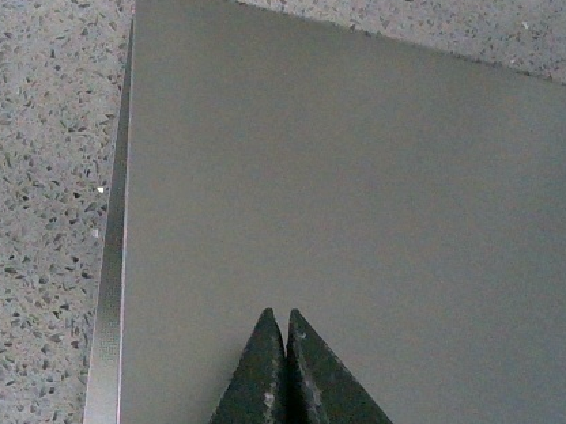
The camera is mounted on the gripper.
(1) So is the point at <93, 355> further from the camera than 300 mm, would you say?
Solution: No.
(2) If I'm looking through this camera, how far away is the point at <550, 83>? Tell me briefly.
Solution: It's about 250 mm away.
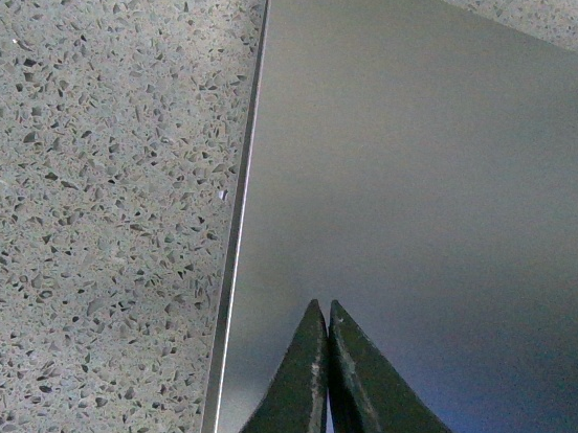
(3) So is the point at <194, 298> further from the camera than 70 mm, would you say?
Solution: Yes.
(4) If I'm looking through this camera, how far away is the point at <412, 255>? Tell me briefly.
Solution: It's about 123 mm away.
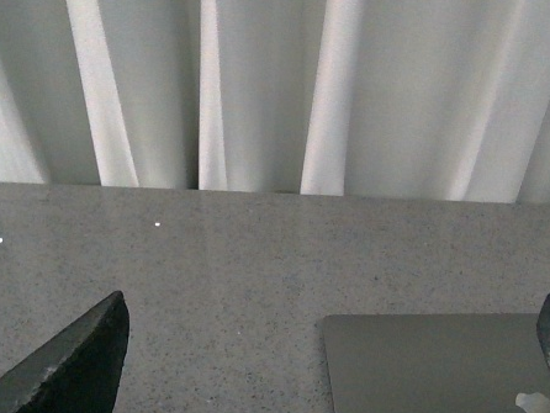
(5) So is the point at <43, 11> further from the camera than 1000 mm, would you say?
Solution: No.
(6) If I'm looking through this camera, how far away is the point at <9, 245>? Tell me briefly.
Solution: It's about 534 mm away.
